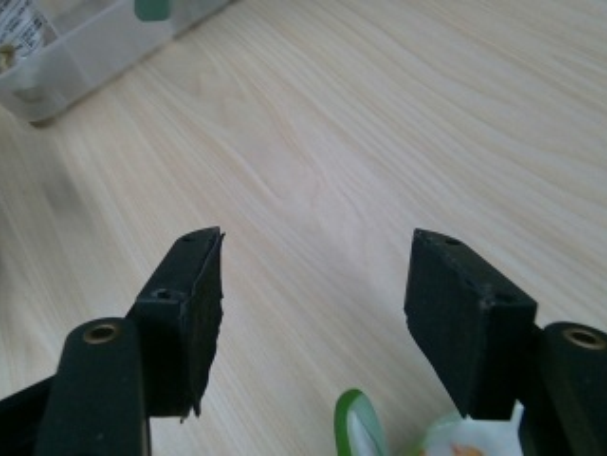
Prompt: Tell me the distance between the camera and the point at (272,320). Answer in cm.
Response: about 20.8 cm

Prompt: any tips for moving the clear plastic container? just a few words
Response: keep it level so nothing spills

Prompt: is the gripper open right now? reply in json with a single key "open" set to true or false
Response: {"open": true}

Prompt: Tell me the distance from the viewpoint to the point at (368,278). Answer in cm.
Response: about 21.3 cm

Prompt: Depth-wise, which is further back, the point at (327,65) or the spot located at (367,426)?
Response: the point at (327,65)

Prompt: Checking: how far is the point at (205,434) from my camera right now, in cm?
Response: about 18.6 cm

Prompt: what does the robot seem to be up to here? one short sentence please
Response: it seems to be moving its open gripper over a table, perhaps to pick something up.

